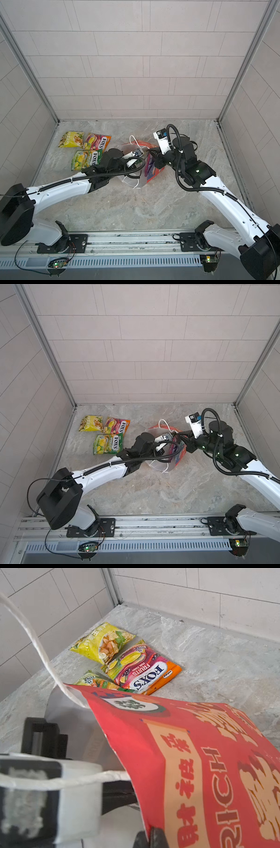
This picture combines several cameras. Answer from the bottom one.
Straight-line distance, pixel (x=51, y=781) to pixel (x=115, y=677)? Measure in inches. No need to be exact.
Answer:
18 inches
What distance separates pixel (x=51, y=781) from the camera? Measure in inches. No need to be exact.
Answer:
4 inches
Estimate how far from the lens pixel (x=135, y=679) is. Measure in inches. No need to be exact.
Answer:
21 inches
Could you tell me how far apart pixel (x=192, y=595) and pixel (x=242, y=707) really are? Measure in inches. No need to be exact.
Answer:
13 inches
